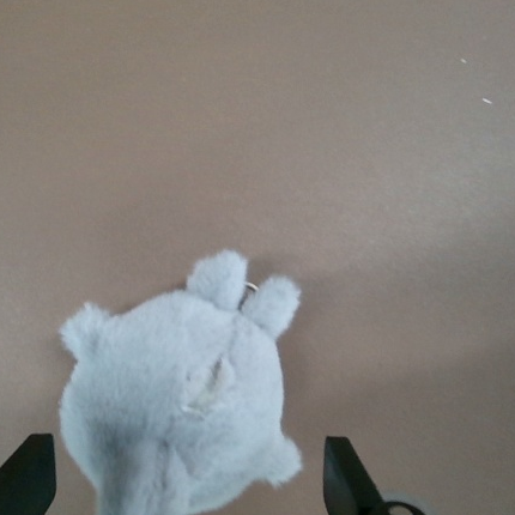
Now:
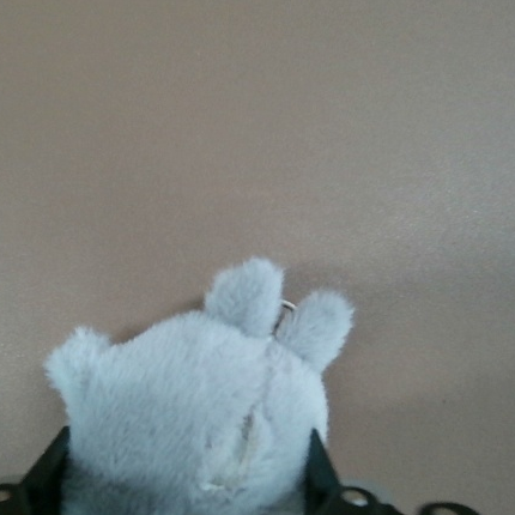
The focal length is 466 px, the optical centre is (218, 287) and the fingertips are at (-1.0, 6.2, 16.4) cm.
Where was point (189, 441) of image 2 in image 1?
[174, 376]
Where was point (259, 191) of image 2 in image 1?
[232, 193]
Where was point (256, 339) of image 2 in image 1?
[226, 311]
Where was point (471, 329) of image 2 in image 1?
[403, 306]
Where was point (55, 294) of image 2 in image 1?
[68, 276]
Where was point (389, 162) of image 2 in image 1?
[340, 170]
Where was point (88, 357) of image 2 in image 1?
[95, 324]
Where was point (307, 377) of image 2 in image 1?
[263, 340]
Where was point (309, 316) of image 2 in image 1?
[266, 295]
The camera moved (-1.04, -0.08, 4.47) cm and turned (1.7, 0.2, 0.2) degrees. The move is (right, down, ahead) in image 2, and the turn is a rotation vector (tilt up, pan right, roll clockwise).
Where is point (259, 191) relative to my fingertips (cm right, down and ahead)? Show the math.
In image 1: (232, 193)
Lens distortion: small
Corrected for the turn = (232, 193) rotated by (-1.7, -0.2, -0.2) degrees = (230, 207)
Parallax in x = 230 - 259 = -29 px
Pixels from centre = 230 - 218 = 12 px
Depth = (focal length × move right - pixels from centre × move ahead) / parallax = (466 × (-1.04) - 12 × 4.47) / (-29) = (-484.64 - 53.64) / (-29) = -538.28 / (-29) = 18.6 cm
Right of the camera = (x - centre x) × depth / focal length = (259 - 218) × 18.6 / 466 = 1.6 cm
Down from the camera = (y - centre y) × depth / focal length = (191 - 287) × 18.6 / 466 = -3.8 cm
From the fingertips = (right, down, depth) - fingertips = (1.6, -3.8, 18.6) - (-1.0, 6.2, 16.4) = (2.6, -10.0, 2.2) cm
Between the fingers? no
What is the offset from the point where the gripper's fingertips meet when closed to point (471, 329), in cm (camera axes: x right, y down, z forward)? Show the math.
In image 1: (403, 306)
Lens distortion: small
Corrected for the turn = (403, 306) rotated by (-1.7, -0.2, -0.2) degrees = (402, 319)
Parallax in x = 402 - 471 = -69 px
Pixels from centre = 402 - 218 = 184 px
Depth = (focal length × move right - pixels from centre × move ahead) / parallax = (466 × (-1.04) - 184 × 4.47) / (-69) = (-484.64 - 822.48) / (-69) = -1307.12 / (-69) = 18.9 cm
Right of the camera = (x - centre x) × depth / focal length = (471 - 218) × 18.9 / 466 = 10.3 cm
Down from the camera = (y - centre y) × depth / focal length = (329 - 287) × 18.9 / 466 = 1.7 cm
From the fingertips = (right, down, depth) - fingertips = (10.3, 1.7, 18.9) - (-1.0, 6.2, 16.4) = (11.3, -4.5, 2.5) cm
Between the fingers? no
